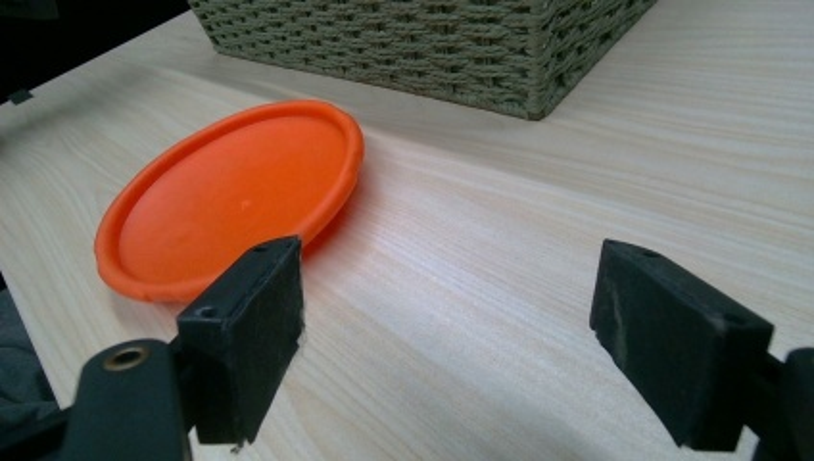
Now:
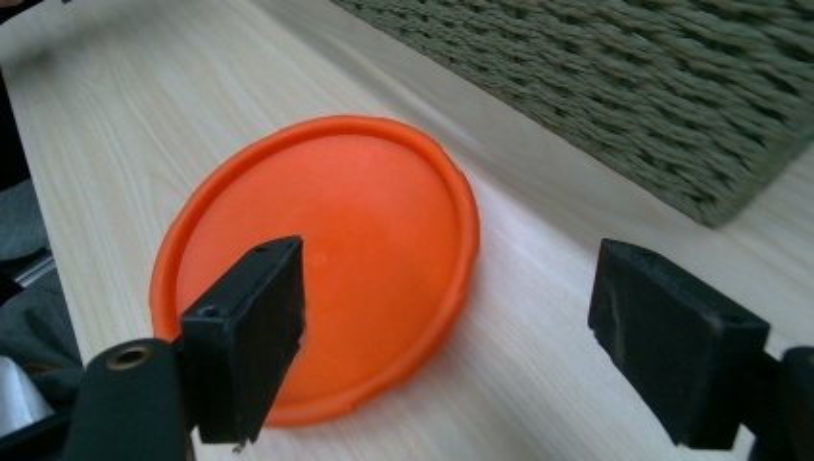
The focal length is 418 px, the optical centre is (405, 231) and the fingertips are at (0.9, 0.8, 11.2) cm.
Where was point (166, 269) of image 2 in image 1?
[106, 242]
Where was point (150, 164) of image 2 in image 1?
[95, 186]
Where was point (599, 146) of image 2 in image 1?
[452, 89]
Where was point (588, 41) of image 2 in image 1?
[417, 9]
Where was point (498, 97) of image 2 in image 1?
[381, 85]
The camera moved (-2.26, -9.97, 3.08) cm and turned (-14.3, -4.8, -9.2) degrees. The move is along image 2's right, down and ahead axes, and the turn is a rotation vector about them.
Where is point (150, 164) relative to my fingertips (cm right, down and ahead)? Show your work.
Same point in image 1: (95, 186)
Lens distortion: small
Without the rotation = (95, 186) rotated by (14.3, 4.8, 9.2) degrees = (146, 33)
Disparity in y = 33 - 164 = -131 px
Pixels from centre = 33 - 231 = -198 px
Depth = (focal length × move down - pixels from centre × move ahead) / disparity = (418 × (-9.97) - (-198) × 3.08) / (-131) = (-4167.46 - (-609.84)) / (-131) = -3557.62 / (-131) = 27.2 cm
Right of the camera = (x - centre x) × depth / focal length = (150 - 405) × 27.2 / 418 = -16.6 cm
Down from the camera = (y - centre y) × depth / focal length = (164 - 231) × 27.2 / 418 = -4.4 cm
Offset = (right, down, depth) - fingertips = (-16.6, -4.4, 27.2) - (0.9, 0.8, 11.2) = (-17.5, -5.2, 16.0) cm
Between the fingers? no
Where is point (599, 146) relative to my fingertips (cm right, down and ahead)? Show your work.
Same point in image 1: (452, 89)
Lens distortion: small
Without the rotation = (452, 89) rotated by (14.3, 4.8, 9.2) degrees = (531, -30)
Disparity in y = -30 - 146 = -176 px
Pixels from centre = -30 - 231 = -261 px
Depth = (focal length × move down - pixels from centre × move ahead) / disparity = (418 × (-9.97) - (-261) × 3.08) / (-176) = (-4167.46 - (-803.88)) / (-176) = -3363.58 / (-176) = 19.1 cm
Right of the camera = (x - centre x) × depth / focal length = (599 - 405) × 19.1 / 418 = 8.9 cm
Down from the camera = (y - centre y) × depth / focal length = (146 - 231) × 19.1 / 418 = -3.9 cm
Offset = (right, down, depth) - fingertips = (8.9, -3.9, 19.1) - (0.9, 0.8, 11.2) = (8.0, -4.7, 7.9) cm
Between the fingers? no
